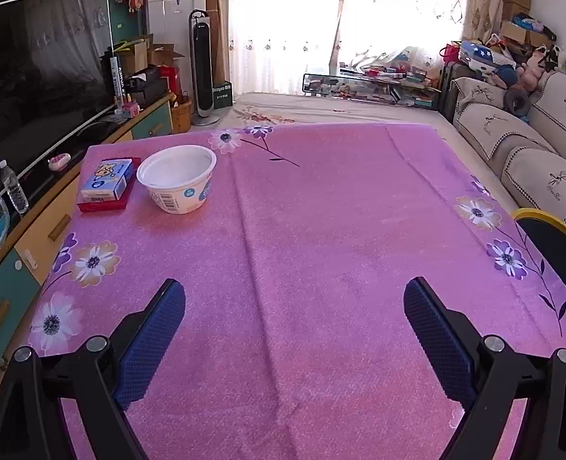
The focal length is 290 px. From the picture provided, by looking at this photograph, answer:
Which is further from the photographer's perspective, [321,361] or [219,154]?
[219,154]

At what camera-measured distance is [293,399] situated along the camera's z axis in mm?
185

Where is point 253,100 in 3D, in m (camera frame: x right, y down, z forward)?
(-0.249, -1.055, 2.219)

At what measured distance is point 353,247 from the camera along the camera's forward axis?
0.977 feet

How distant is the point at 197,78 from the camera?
208.7cm

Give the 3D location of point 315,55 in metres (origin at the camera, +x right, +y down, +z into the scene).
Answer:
(0.307, -1.660, 2.439)

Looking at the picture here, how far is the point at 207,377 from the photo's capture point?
19.4 cm

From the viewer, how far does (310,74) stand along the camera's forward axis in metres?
2.373

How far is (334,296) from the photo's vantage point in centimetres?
25.3

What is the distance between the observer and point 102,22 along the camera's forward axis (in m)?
1.233

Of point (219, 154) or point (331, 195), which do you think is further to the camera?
point (219, 154)

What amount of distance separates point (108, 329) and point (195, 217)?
16.2 centimetres

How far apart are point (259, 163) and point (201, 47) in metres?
2.106

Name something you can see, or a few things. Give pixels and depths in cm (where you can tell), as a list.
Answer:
- white paper bowl [177, 183]
- TV [4, 81]
- small blue carton [106, 179]: 32.8 cm
- pink tablecloth [317, 262]: 28.3 cm

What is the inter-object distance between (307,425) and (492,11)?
3.393 m

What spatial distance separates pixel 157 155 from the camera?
1.096 feet

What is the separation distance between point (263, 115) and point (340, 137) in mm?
1650

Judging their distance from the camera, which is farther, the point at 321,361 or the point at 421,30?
the point at 421,30
